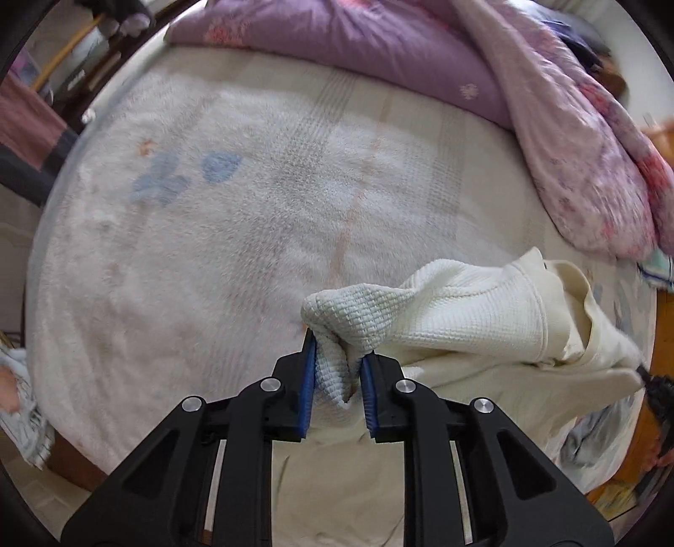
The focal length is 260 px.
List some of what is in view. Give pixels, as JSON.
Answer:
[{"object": "cream waffle-knit garment", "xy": [471, 319]}, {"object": "purple floral duvet", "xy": [379, 46]}]

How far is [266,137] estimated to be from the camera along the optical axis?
33.9cm

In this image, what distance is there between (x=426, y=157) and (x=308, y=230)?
221 mm

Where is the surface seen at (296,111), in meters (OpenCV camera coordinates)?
(-0.061, -0.249, 0.351)

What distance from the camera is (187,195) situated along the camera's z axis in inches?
12.29

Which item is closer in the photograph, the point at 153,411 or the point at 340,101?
the point at 153,411

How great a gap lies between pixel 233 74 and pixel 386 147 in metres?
0.320

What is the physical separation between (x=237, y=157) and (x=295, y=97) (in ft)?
0.479

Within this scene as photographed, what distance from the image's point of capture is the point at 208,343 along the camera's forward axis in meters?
0.284

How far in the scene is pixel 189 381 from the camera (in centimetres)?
27.4

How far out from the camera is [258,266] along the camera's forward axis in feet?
1.012

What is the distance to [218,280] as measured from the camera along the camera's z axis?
30.0cm

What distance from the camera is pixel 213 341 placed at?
0.937 feet

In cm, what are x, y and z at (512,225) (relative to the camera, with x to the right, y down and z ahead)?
(30.3, -7.4, 36.1)

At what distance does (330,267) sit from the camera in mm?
310

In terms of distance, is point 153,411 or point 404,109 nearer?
point 153,411

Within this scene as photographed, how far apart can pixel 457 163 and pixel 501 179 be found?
0.321 feet
